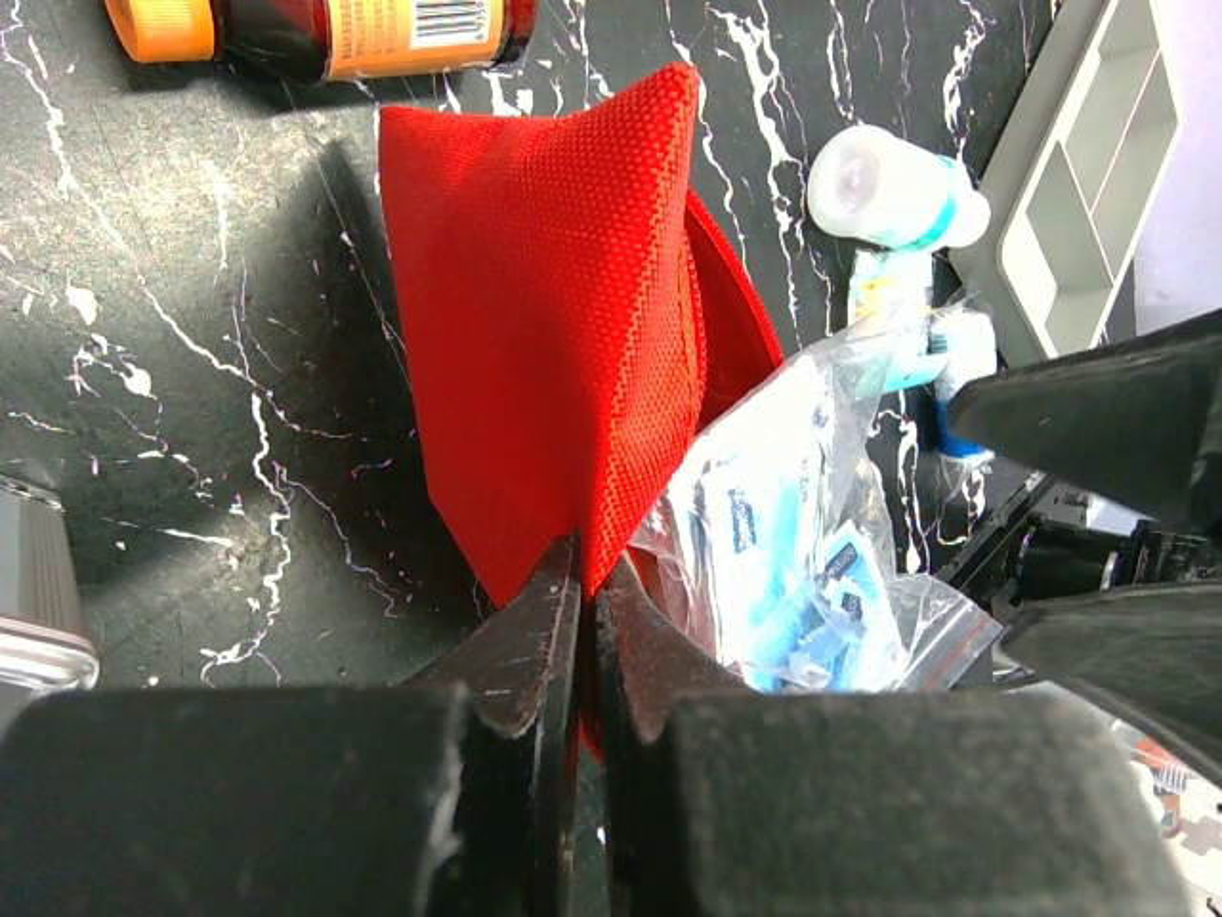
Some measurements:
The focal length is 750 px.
the white bottle located at <881, 190>_width	43 millimeters
the white bottle located at <881, 190> → the red cloth located at <566, 285> length	250 millimeters
